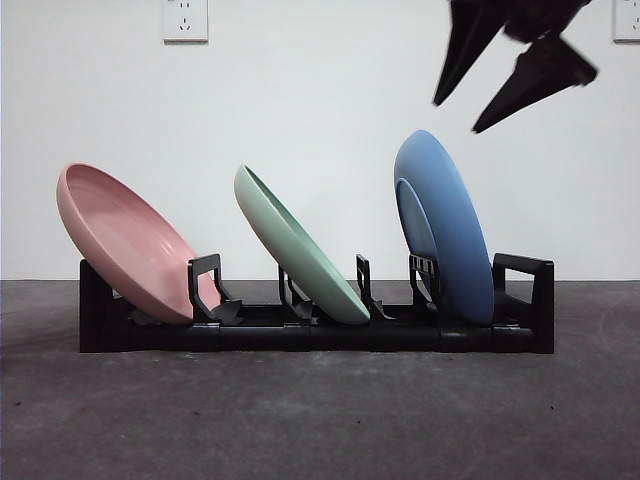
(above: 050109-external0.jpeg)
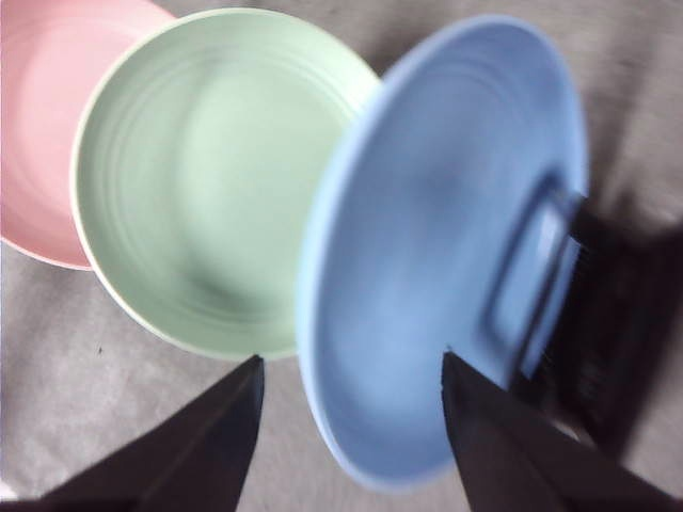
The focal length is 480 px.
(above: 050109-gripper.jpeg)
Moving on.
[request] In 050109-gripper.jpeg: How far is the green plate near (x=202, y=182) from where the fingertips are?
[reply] 20.9 centimeters.
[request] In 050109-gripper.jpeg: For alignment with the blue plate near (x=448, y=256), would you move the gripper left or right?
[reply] Right.
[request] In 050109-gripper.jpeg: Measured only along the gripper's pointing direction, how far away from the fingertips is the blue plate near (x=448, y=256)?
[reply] 11.8 centimeters.
